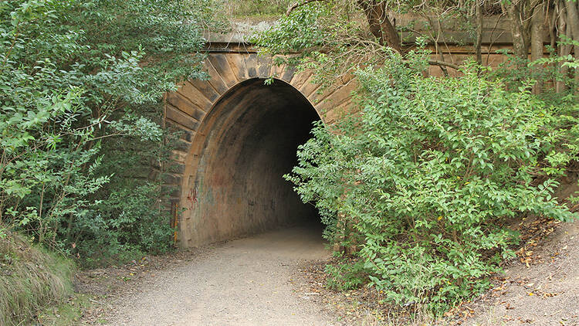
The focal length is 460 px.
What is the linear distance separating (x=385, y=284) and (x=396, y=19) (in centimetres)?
512

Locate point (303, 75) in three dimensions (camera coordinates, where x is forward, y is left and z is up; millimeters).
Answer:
(9258, -272, 1767)

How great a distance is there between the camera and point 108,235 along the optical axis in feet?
24.8

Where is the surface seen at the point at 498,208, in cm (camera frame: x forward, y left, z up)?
(500, -227, -49)

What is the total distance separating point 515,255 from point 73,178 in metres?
5.76

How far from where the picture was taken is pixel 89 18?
6.32 metres

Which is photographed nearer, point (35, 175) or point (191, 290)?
point (35, 175)

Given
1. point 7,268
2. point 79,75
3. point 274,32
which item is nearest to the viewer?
point 7,268

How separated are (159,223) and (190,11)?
4.09 meters

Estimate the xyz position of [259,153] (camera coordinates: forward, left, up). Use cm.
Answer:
(1308, 85, 27)

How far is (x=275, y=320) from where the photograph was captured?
211 inches

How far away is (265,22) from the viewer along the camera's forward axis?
9.56 m

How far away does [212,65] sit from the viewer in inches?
380

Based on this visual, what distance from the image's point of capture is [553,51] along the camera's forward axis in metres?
6.47

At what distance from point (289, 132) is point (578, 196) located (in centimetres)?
948

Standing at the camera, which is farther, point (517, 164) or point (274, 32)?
point (274, 32)

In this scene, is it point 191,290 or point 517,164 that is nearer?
point 517,164

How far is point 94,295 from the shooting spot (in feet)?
19.4

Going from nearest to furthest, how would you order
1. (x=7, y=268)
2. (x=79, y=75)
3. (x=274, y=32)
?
(x=7, y=268)
(x=79, y=75)
(x=274, y=32)

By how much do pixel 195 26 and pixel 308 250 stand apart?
17.8 feet

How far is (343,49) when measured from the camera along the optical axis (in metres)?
7.34

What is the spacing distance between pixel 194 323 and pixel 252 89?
6.09m

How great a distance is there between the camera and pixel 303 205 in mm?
17000
